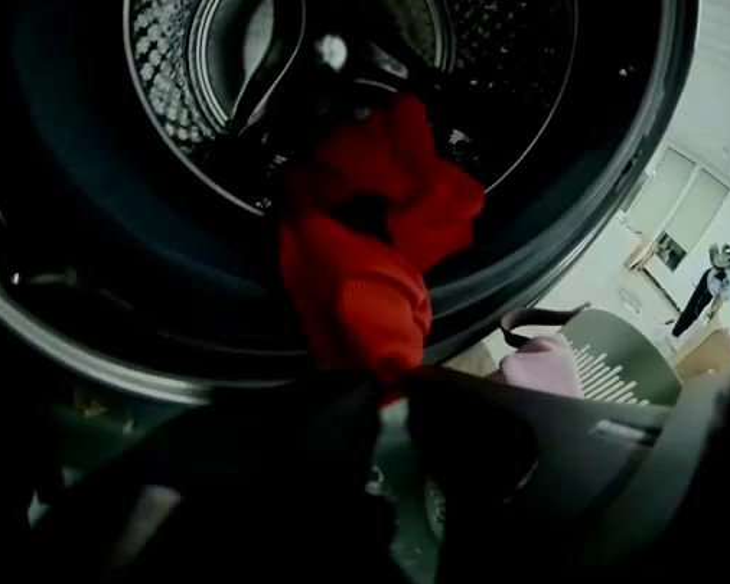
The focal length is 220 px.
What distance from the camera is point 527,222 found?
15.3 centimetres

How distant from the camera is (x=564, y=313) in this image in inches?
7.14

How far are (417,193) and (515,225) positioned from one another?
0.334 ft

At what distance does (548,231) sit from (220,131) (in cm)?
54.4

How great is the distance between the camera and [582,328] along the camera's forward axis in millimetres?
194

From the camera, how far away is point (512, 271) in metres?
0.162

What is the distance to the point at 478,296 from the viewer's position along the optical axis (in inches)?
6.84

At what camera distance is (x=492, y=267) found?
15.5 centimetres

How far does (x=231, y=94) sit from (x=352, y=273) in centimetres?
45.0

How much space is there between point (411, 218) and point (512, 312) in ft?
0.534

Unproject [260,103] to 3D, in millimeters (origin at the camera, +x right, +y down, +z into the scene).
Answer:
(-213, -348, 310)

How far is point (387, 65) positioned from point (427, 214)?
1.447 feet

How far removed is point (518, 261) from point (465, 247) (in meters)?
0.048

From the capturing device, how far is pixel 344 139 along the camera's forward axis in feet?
0.438

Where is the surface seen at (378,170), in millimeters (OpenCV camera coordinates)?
(8, -82, 134)

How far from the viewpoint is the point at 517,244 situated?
0.152m

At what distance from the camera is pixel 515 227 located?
0.159 meters

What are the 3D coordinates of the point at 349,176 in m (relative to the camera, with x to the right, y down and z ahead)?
(-0.012, -0.079, 0.137)
